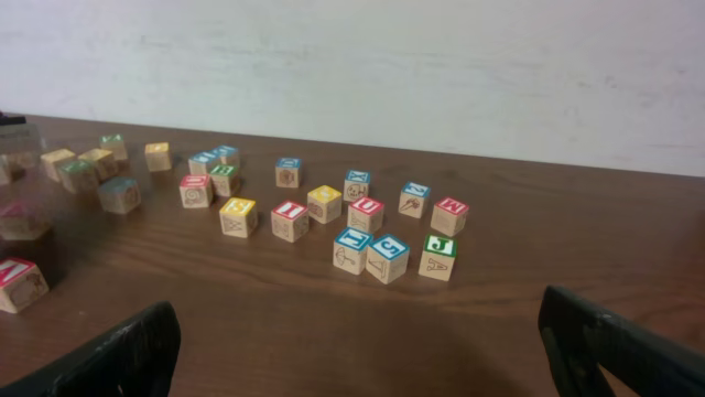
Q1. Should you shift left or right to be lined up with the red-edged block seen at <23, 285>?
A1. left

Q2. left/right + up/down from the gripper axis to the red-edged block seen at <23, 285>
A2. left by 10.6in / down by 4.6in

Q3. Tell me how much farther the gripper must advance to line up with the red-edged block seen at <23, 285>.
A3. 6.4in

